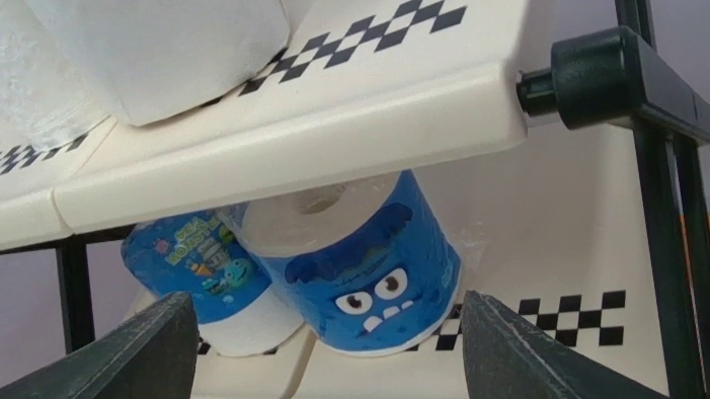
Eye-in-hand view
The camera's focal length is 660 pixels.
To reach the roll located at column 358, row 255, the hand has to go right.
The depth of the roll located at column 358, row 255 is 36.1 cm.
